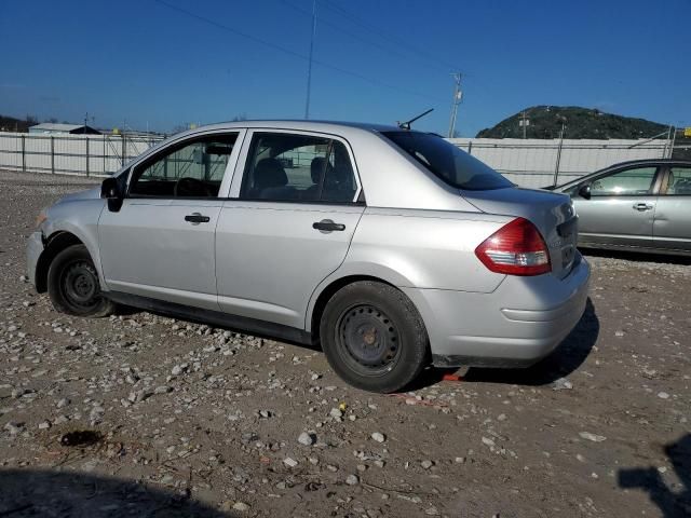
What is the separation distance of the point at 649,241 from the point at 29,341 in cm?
792

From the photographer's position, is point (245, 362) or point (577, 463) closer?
point (577, 463)

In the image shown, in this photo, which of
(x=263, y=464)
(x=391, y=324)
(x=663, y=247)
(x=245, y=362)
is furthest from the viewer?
(x=663, y=247)

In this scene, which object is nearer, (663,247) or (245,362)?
(245,362)

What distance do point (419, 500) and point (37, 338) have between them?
11.1 ft

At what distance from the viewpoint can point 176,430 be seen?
10.1ft

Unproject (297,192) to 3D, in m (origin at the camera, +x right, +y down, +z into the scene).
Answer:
(-0.33, -0.45, 3.79)

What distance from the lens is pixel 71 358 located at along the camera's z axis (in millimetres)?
4023

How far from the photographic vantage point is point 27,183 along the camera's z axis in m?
22.2

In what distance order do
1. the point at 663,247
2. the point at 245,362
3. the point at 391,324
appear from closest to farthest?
the point at 391,324 → the point at 245,362 → the point at 663,247

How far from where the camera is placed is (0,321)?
4785 millimetres

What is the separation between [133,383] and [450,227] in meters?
2.27

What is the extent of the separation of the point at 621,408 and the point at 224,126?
3.36 metres

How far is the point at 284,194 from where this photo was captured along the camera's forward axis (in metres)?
3.83

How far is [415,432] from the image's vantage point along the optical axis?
314cm

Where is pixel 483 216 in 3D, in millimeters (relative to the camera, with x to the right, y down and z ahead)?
(781, -242, 3158)

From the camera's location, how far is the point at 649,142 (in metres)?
18.0

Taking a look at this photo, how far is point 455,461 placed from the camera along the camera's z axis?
287 centimetres

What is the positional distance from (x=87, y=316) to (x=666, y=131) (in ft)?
61.4

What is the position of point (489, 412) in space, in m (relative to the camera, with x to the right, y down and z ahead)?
(0.88, 0.94, 3.41)

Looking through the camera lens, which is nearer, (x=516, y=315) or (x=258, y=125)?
(x=516, y=315)

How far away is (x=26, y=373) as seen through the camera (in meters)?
3.73

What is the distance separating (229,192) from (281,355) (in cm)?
128
